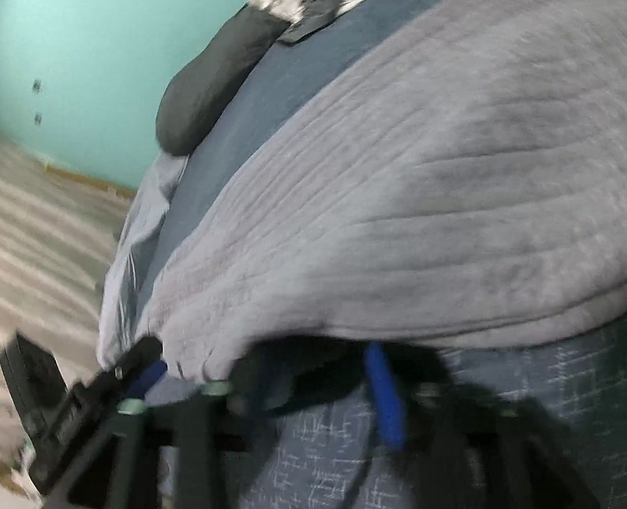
**Question:** Estimate how far from the lens pixel (193,216) is. (in inches) Round it.
**Answer:** Around 23 in.

**Question:** Estimate how far from the lens pixel (275,420) is. (in inches) Round it.
**Answer:** Around 7 in.

**Question:** depth of pixel (222,280)
(in inches) Round it.
**Answer:** Around 9 in.

**Question:** From where the camera is, is pixel (123,220) the more distant one compared to pixel (84,287)?
**Answer:** Yes.

**Question:** How much distance lies between pixel (222,280) and pixel (275,420), point to point? (in inches) Round it.
**Answer:** Around 5 in.

**Question:** Depth to pixel (143,114), please. (in inches) Round it.
**Answer:** Around 48 in.

**Question:** At what distance from the camera does pixel (248,471) appear? (in inches) Round it.
**Answer:** Around 6 in.

